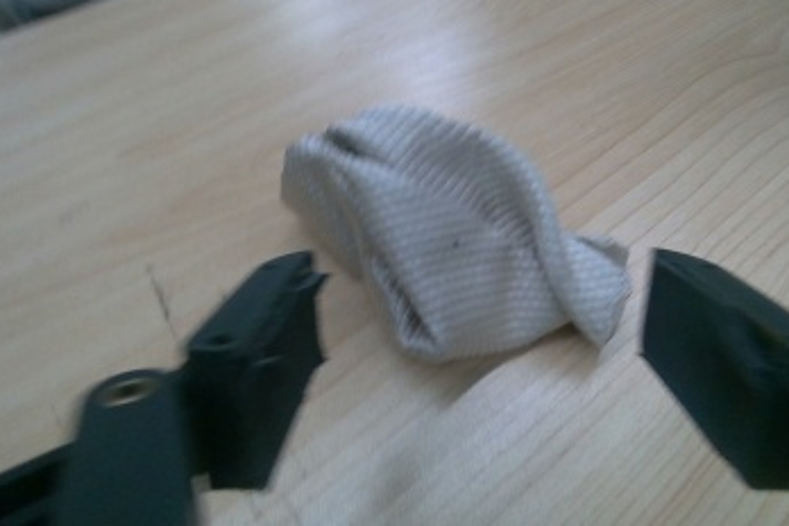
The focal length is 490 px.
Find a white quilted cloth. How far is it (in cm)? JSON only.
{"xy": [416, 193], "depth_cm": 14.2}
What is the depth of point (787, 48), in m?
0.25
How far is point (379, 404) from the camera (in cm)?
15.8
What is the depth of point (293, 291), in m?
0.09
